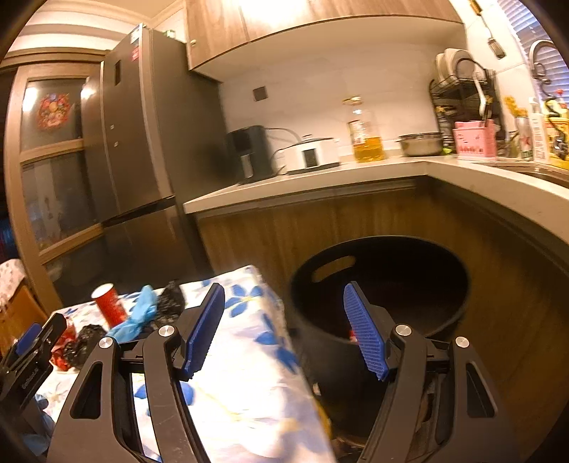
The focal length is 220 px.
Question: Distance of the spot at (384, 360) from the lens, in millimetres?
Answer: 63 millimetres

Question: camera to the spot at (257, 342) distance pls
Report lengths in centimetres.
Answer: 27.9 centimetres

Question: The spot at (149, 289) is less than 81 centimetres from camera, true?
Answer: yes

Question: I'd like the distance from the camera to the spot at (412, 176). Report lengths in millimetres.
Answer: 622 millimetres

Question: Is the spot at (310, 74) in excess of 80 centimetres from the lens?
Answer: yes

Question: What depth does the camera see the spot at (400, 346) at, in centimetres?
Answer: 6.6 centimetres

